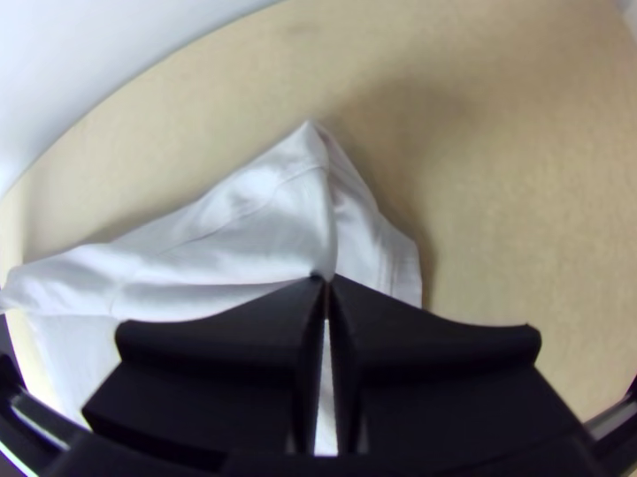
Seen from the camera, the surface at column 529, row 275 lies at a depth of 0.158 m.
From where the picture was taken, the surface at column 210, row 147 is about 0.216 m away.
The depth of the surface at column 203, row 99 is 0.217 m.
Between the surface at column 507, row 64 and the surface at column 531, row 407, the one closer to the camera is the surface at column 531, row 407.
